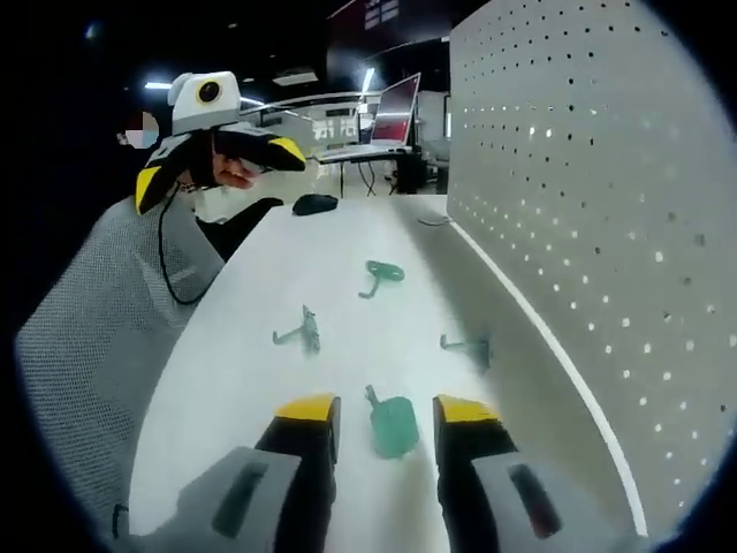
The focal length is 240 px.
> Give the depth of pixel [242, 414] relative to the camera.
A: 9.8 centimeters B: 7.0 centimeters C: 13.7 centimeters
C
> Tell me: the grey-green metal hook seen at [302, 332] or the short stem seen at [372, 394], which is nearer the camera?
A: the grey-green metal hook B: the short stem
B
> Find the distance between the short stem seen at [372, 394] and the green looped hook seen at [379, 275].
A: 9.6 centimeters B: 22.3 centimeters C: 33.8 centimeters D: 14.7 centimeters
D
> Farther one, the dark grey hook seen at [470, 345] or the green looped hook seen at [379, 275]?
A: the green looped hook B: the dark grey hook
A
